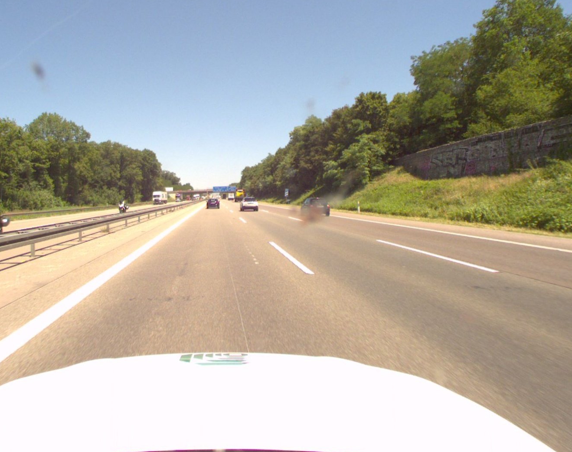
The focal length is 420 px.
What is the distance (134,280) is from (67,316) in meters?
2.43

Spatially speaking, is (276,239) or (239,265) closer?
(239,265)

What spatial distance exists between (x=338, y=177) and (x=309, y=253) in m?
45.1

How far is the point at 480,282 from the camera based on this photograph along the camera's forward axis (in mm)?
8114

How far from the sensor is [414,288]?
7.48 meters

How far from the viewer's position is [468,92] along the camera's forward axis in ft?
189

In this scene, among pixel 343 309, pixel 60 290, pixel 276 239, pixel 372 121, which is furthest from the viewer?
pixel 372 121

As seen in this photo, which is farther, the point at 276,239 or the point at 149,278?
the point at 276,239

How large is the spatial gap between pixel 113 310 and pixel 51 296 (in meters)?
1.43

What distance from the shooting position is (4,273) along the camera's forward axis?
7966 millimetres

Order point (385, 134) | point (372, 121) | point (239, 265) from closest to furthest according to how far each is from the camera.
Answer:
1. point (239, 265)
2. point (385, 134)
3. point (372, 121)

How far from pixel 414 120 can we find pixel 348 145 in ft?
33.4

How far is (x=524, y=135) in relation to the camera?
106 feet

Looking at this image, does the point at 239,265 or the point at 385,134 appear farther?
the point at 385,134

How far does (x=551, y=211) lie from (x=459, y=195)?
1199cm

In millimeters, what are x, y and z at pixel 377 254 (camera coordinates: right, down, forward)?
(2225, 688, 11659)

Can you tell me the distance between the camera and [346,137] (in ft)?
201

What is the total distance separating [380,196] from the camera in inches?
1755

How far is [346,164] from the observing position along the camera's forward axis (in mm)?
58839

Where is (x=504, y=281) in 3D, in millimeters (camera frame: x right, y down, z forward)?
(3676, 915, 8288)

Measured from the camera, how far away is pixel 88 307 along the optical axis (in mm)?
5662

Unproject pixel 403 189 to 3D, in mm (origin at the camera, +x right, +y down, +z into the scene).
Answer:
(10731, -3586, 43096)

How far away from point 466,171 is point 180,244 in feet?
102
